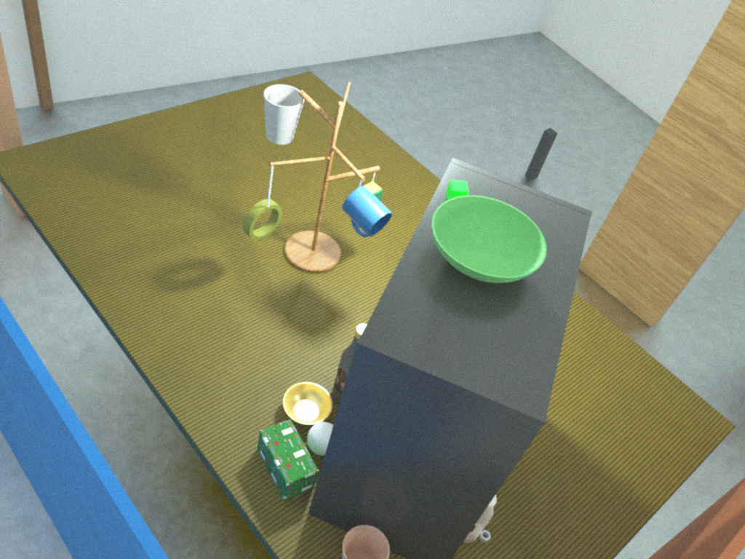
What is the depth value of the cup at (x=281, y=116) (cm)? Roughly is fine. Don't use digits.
One hundred fifty-five centimetres
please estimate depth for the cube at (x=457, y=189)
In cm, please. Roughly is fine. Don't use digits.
One hundred twenty centimetres
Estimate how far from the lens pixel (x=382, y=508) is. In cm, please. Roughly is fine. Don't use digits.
One hundred twenty-three centimetres
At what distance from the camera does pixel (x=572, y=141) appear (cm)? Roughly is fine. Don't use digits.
Three hundred seventy-eight centimetres
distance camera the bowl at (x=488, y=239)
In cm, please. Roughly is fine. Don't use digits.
One hundred sixteen centimetres
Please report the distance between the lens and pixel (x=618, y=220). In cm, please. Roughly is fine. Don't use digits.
Two hundred eighty-two centimetres
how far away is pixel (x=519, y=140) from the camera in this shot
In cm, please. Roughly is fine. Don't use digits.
Three hundred sixty-eight centimetres
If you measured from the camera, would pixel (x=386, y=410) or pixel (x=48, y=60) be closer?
Pixel (x=386, y=410)
